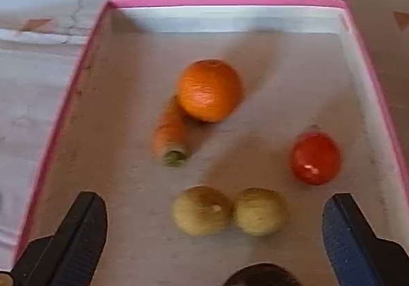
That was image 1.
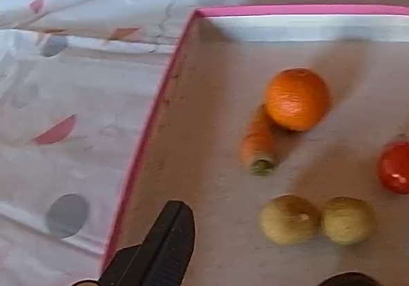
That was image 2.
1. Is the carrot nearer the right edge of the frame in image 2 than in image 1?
yes
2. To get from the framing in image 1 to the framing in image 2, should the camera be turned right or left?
left
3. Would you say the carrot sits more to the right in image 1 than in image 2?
no
